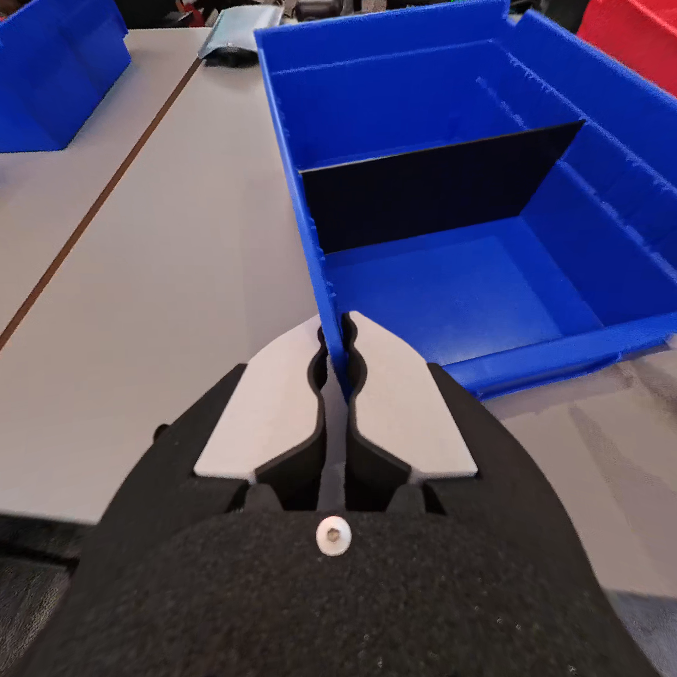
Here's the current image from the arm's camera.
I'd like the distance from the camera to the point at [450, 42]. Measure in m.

The point at [450, 42] sits about 0.242 metres away.

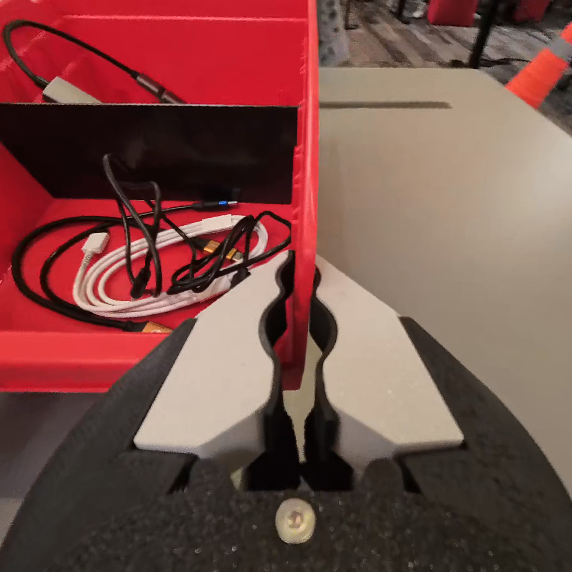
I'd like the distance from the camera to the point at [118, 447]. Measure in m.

The point at [118, 447] sits about 0.065 metres away.

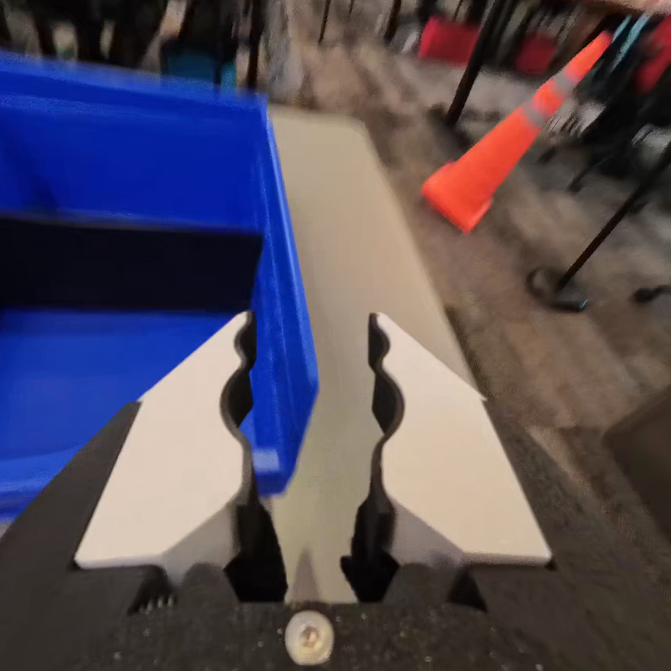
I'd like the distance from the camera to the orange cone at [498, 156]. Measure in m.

The orange cone at [498, 156] sits about 1.733 metres away.

